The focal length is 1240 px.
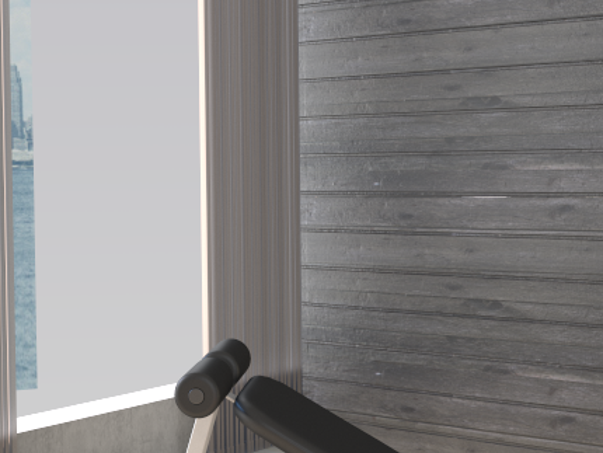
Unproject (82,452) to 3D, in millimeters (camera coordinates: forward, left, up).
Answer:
(4164, 739, -760)

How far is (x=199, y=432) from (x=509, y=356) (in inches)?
65.4

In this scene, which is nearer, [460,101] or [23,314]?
[460,101]

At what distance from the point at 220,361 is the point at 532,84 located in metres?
1.76

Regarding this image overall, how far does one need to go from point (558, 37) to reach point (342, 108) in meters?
0.78

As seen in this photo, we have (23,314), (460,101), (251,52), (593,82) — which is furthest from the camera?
(23,314)

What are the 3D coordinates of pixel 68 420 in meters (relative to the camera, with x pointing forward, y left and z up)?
(4.14, 0.78, -0.65)

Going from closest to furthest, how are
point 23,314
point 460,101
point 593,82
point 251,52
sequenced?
point 593,82 → point 460,101 → point 251,52 → point 23,314

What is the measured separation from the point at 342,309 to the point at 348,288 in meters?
0.07

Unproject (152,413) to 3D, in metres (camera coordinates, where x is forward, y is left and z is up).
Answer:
(4.45, 0.54, -0.67)

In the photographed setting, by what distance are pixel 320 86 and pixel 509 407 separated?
47.7 inches

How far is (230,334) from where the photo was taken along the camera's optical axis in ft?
15.3

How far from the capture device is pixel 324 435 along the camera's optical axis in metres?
2.31

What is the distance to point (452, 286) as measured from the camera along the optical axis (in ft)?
12.8

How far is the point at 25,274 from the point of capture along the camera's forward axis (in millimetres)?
33032

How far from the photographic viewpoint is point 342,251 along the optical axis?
414 centimetres

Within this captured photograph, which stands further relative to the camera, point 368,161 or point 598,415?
point 368,161

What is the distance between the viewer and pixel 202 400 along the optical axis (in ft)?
7.11

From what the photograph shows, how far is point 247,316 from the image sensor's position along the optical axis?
475cm

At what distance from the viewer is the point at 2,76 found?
3740mm

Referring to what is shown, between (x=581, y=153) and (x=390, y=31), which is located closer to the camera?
(x=581, y=153)

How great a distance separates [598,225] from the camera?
11.9 feet

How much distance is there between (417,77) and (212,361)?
6.14 ft
